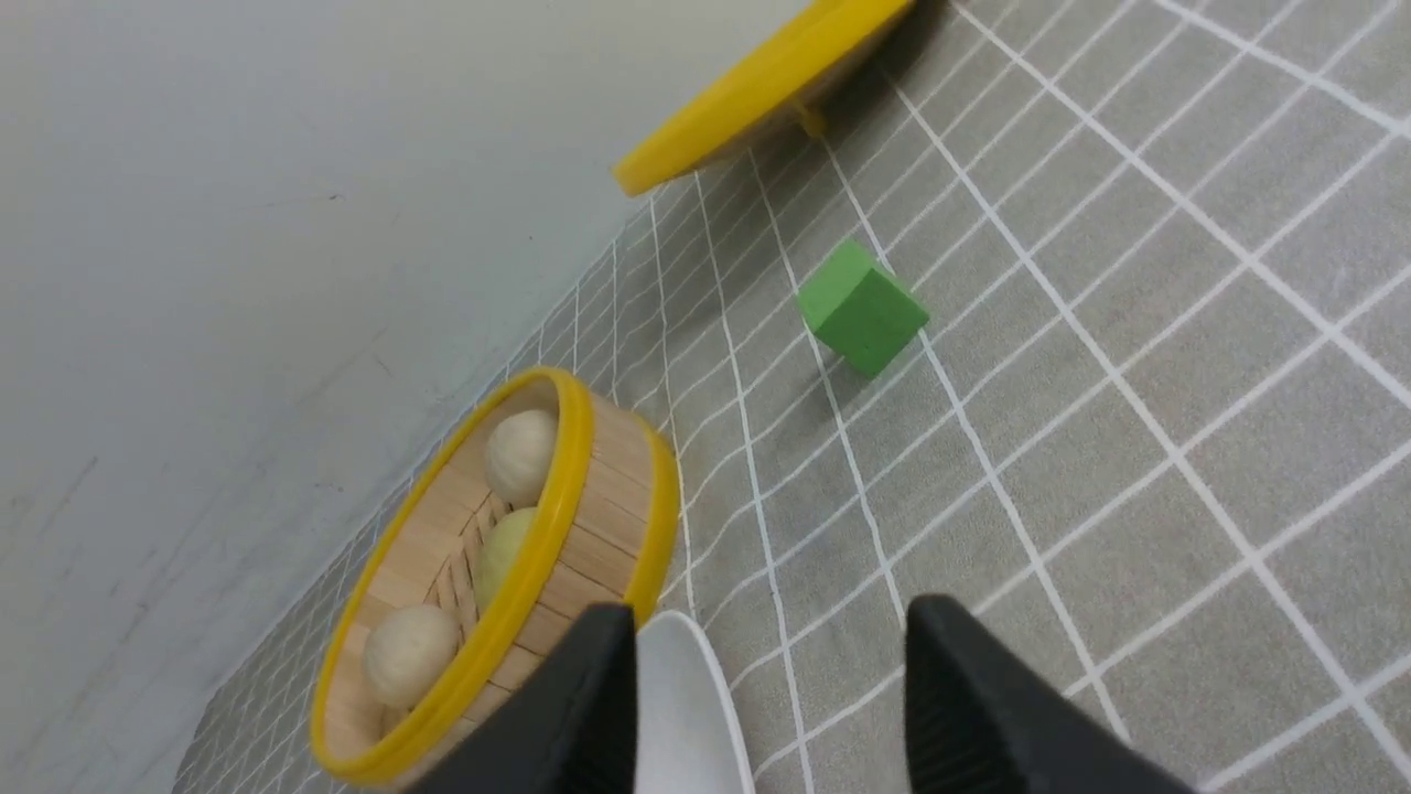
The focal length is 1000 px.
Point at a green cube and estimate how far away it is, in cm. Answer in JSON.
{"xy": [864, 315], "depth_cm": 38.8}
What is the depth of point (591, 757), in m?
0.091
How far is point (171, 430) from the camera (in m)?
0.873
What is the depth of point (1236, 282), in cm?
28.2
